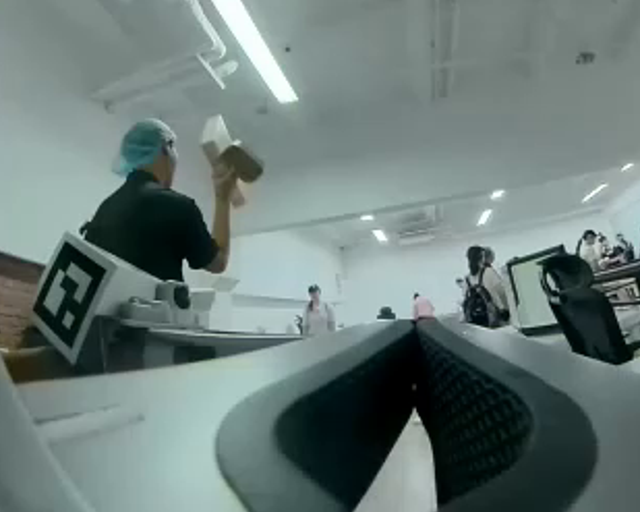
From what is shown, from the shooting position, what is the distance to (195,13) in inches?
64.92

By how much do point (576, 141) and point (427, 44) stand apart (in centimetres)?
212.7

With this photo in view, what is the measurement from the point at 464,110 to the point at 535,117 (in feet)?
2.866

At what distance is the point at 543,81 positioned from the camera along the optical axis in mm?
2687

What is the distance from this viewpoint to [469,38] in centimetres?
240.7

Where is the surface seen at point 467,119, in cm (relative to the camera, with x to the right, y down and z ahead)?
(165.4, -155.3, 308.1)

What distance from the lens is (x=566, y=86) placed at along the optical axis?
8.447 feet

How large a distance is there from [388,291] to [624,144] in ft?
14.772

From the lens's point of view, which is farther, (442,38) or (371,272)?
(371,272)

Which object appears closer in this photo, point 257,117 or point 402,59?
point 402,59

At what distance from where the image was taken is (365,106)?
3.495 metres

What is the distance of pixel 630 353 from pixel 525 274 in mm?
934

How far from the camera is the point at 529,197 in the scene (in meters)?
4.530

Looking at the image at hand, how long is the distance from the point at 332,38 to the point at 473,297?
285.1 centimetres

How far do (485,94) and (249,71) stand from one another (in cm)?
271.0

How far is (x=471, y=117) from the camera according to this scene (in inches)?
120.58

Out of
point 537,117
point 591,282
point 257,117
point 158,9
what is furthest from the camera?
point 257,117

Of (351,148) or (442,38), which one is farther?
(351,148)

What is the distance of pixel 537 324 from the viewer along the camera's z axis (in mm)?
1549

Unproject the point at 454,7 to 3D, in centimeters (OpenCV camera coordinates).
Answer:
(103.6, -209.5, 192.7)

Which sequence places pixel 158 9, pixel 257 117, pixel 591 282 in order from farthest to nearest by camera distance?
pixel 257 117, pixel 158 9, pixel 591 282

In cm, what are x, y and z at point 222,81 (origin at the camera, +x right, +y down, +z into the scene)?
(-80.8, -125.7, 220.0)

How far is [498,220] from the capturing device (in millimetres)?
4933
